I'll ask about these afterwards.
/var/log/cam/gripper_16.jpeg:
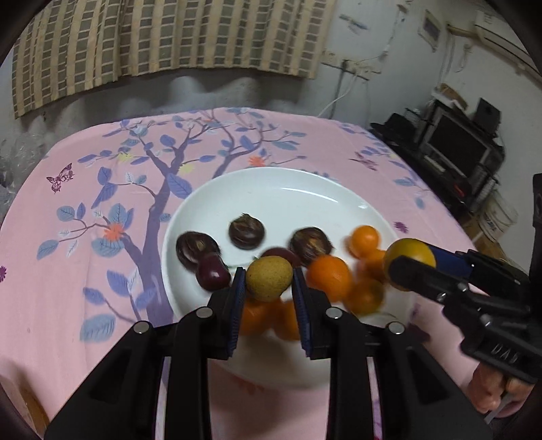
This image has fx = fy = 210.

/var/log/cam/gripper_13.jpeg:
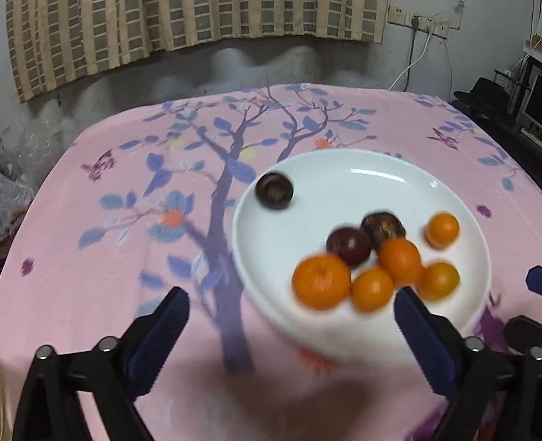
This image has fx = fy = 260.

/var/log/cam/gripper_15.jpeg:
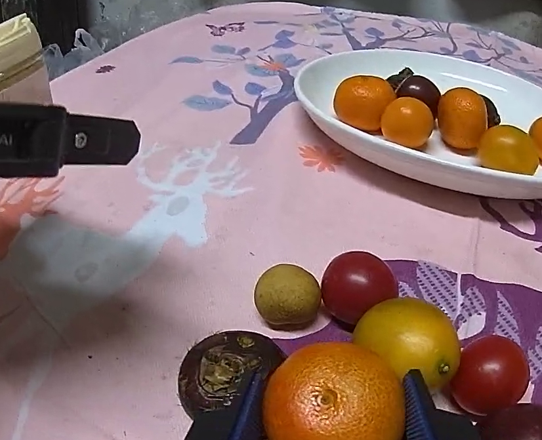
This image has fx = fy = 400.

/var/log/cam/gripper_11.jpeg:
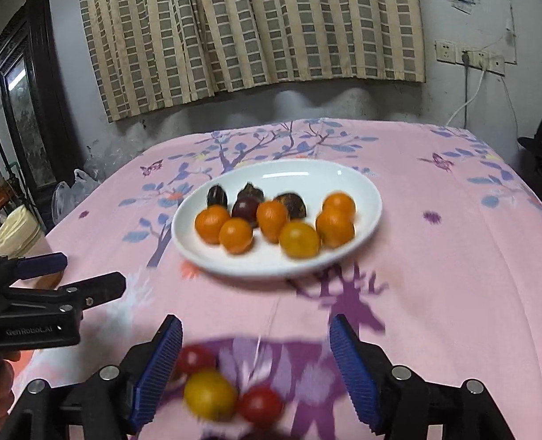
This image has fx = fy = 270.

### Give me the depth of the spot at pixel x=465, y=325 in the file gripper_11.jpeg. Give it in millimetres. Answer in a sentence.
The camera is 174 mm from the spot at pixel x=465, y=325 in the file gripper_11.jpeg.

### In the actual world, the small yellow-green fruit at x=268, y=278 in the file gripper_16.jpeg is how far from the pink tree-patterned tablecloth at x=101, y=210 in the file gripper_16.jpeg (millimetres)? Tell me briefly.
Estimated: 233 mm.

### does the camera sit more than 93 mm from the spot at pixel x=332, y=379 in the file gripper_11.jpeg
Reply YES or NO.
YES

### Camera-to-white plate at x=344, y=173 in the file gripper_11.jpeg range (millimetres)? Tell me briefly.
Roughly 377 mm from the viewpoint.

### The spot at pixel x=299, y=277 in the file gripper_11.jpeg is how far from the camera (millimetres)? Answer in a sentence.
Its depth is about 261 mm.

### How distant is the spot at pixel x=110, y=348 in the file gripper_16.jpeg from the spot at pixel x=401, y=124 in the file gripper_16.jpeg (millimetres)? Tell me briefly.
Straight line: 1338 mm.

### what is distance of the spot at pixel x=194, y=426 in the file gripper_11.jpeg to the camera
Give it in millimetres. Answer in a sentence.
Its depth is about 149 mm.

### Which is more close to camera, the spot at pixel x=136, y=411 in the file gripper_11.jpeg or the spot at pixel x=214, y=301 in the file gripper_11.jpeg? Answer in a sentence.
That would be the spot at pixel x=136, y=411 in the file gripper_11.jpeg.

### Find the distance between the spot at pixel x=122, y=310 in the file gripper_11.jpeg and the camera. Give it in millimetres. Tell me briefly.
Looks like 254 mm.

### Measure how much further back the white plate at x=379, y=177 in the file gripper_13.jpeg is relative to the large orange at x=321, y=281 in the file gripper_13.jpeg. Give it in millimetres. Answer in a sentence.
Depth difference is 120 mm.

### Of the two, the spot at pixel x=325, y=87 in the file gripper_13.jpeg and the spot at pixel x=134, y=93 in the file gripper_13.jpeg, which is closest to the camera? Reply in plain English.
The spot at pixel x=325, y=87 in the file gripper_13.jpeg, by the look of it.

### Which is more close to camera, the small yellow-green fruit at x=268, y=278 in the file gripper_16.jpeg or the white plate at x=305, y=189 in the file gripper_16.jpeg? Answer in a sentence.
I'd say the small yellow-green fruit.

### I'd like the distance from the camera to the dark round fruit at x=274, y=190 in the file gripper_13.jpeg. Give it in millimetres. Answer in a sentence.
The depth is 255 mm.

